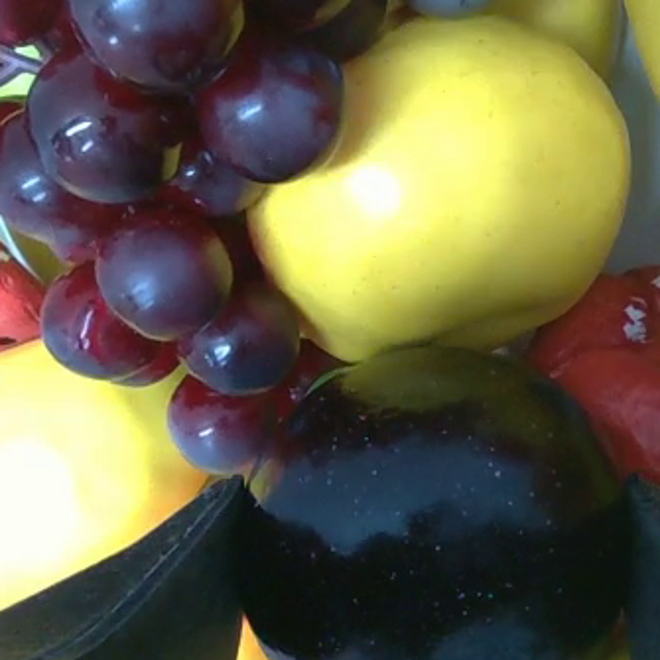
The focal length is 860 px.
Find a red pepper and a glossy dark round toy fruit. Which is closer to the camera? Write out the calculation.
Red pepper: pixel (629, 349), depth ~ 17.0 cm
Glossy dark round toy fruit: pixel (432, 536), depth ~ 12.0 cm
Comparison: 12.0 < 17.0
Answer: glossy dark round toy fruit
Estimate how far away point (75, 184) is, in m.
0.112
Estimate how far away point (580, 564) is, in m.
0.126
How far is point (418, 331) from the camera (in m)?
0.146
